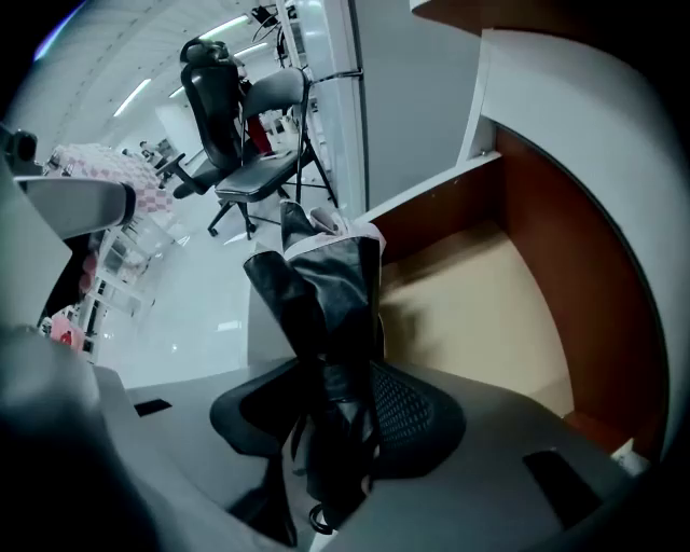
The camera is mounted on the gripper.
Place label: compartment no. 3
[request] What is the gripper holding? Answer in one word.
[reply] Umbrella
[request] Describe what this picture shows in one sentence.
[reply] A gripper holds a folded black item in a bright room, with black chairs on a shiny floor to the left and an open compartment with brown sides to the right.
[request] What's the z-distance of the surface at (226, 242) from the camera? Tell me briefly.
[reply] The surface at (226, 242) is at a depth of 1018 millimetres.
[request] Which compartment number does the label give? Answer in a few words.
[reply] Compartment no. 3
[request] Depth reading at the surface at (368, 301)? Use a full sentence.
[reply] Seen from the camera, the surface at (368, 301) lies at a depth of 91 millimetres.
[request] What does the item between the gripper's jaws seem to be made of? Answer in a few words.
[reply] Dark, flexible fabric
